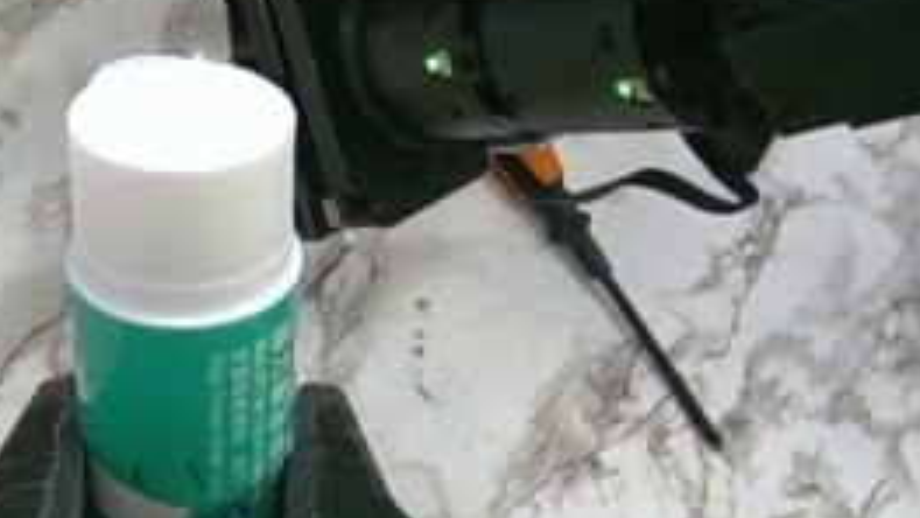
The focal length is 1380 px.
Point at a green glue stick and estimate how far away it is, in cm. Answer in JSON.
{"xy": [180, 141], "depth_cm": 10.1}
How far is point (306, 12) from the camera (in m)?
0.38
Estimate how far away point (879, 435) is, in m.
0.58
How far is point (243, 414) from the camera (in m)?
0.11
